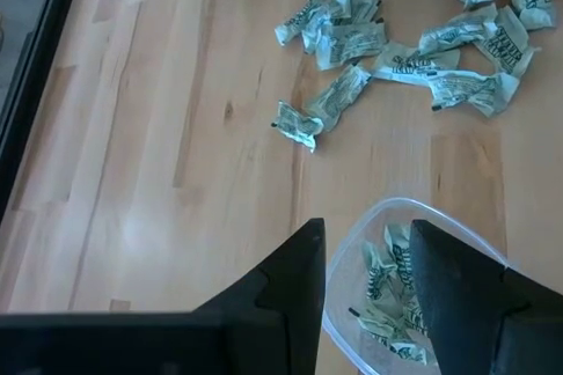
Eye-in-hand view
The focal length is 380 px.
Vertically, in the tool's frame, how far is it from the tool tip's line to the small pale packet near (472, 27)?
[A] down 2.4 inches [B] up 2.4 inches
[B]

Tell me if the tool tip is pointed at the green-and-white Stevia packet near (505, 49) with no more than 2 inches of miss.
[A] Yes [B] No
[B]

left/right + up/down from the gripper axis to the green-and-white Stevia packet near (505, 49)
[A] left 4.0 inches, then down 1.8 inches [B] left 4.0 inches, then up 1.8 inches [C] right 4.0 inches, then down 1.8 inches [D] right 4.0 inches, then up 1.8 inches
[D]

